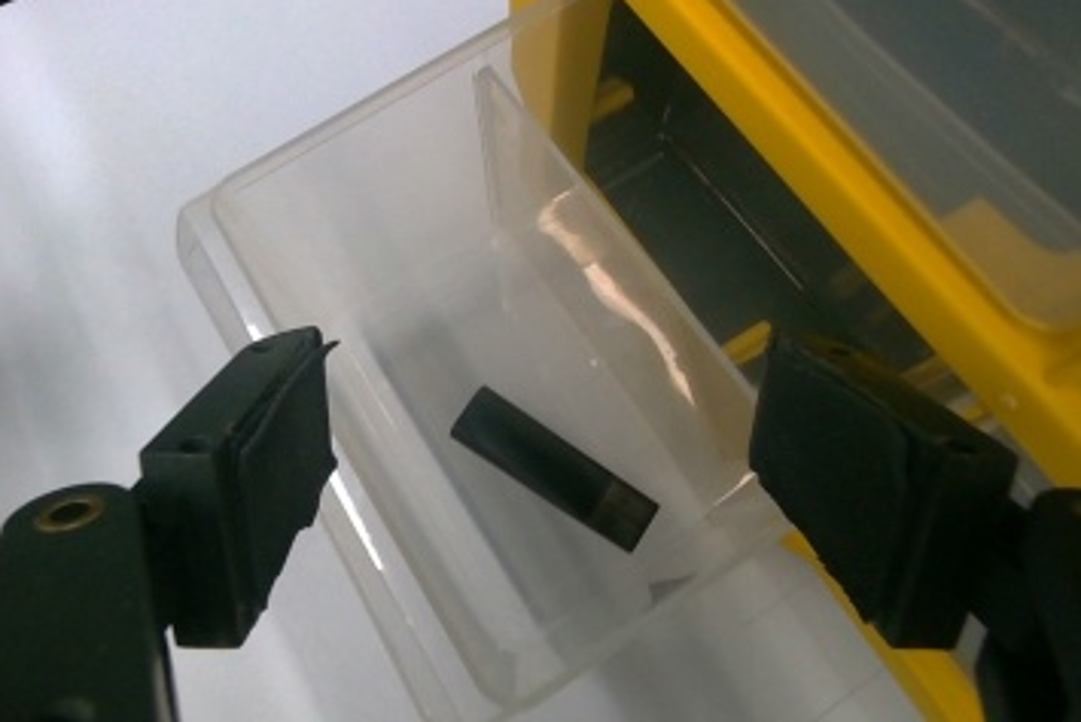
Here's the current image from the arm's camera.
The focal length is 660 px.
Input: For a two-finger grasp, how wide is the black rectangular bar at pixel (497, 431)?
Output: Roughly 1.6 cm.
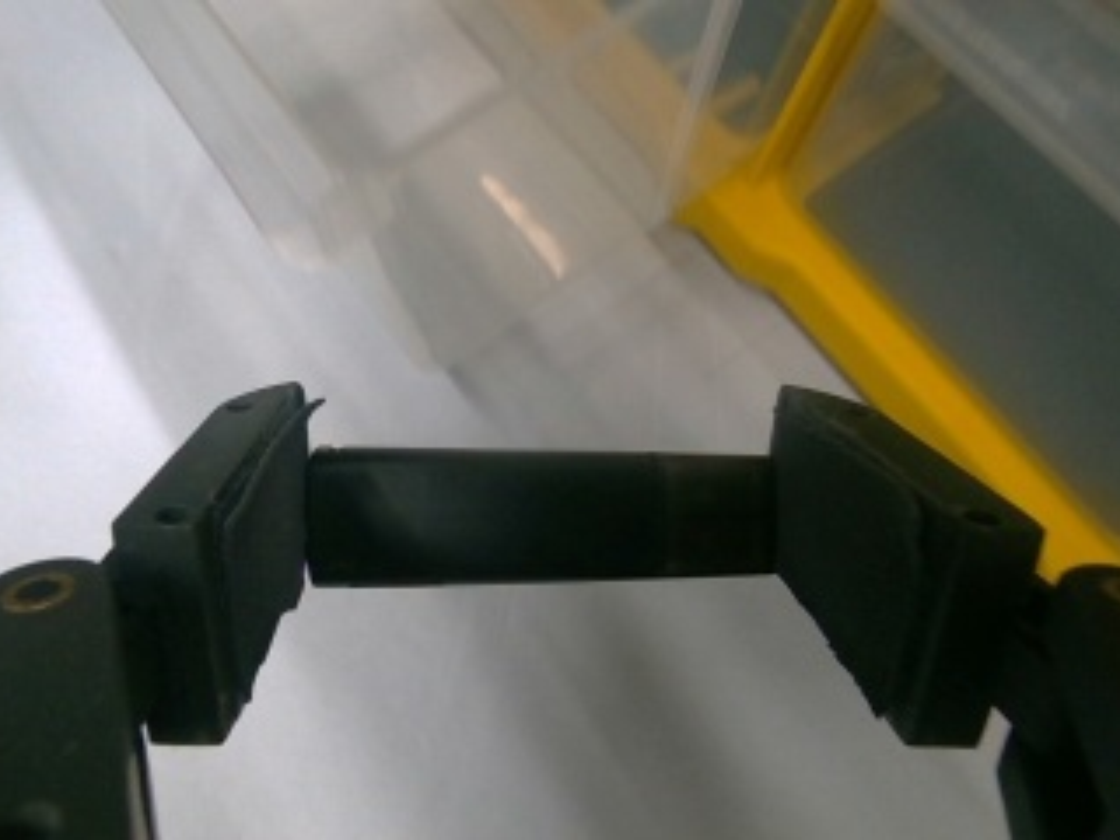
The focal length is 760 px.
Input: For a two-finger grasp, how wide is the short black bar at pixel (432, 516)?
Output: Roughly 1.5 cm.
